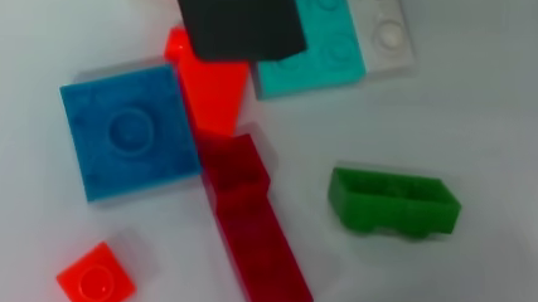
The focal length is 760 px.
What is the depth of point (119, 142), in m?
0.208
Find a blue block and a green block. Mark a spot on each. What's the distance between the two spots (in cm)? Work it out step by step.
Blue block: at (134, 144), depth ≈ 20.8 cm
Green block: at (417, 206), depth ≈ 20.8 cm
Difference across the image ≈ 7.9 cm
Depth difference = 20.8 - 20.8 = 0.0 cm
Total distance = sqrt(difference across the image^2 + depth difference^2) = sqrt(7.9^2 + 0.0^2) = 7.9 cm
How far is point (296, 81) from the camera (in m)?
0.217
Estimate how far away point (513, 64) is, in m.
0.233
